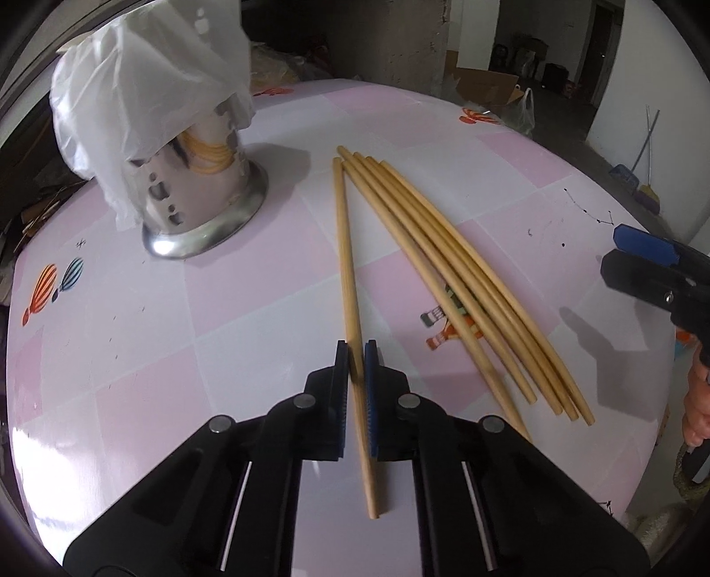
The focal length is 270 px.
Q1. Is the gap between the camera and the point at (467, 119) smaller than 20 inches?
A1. yes

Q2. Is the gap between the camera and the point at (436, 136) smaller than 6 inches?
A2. no

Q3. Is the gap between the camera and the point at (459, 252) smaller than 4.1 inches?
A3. no

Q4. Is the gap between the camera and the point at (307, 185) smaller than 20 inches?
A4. yes

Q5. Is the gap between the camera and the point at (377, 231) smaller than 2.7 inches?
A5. no

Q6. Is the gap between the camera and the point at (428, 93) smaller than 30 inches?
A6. yes

